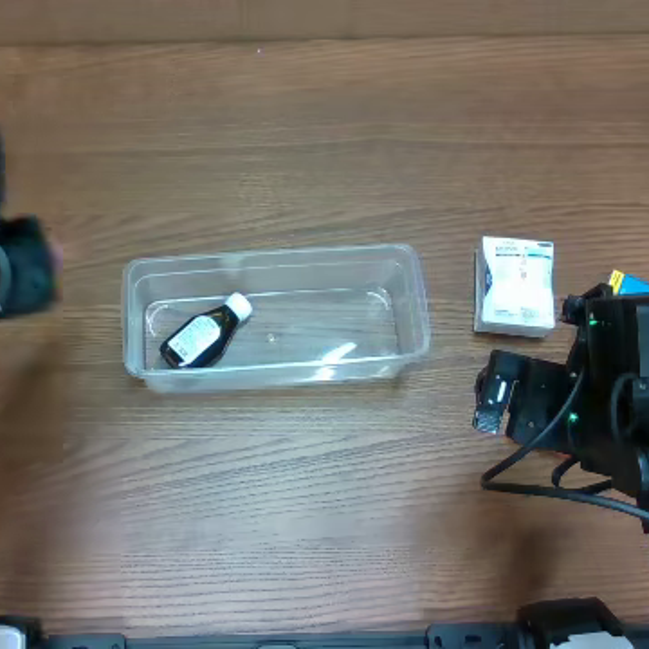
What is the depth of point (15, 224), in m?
0.599
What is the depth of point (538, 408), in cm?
63.6
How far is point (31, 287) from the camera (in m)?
0.596
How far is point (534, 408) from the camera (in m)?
0.636
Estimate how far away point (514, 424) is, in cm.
63.6
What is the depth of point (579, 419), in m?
0.583
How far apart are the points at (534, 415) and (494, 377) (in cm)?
4.2
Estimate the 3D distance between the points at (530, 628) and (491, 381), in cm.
22.7
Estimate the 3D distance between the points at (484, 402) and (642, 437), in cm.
17.4
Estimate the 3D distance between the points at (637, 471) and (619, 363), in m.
0.090
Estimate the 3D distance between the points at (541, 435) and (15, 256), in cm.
42.1
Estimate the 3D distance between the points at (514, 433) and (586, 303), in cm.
13.0
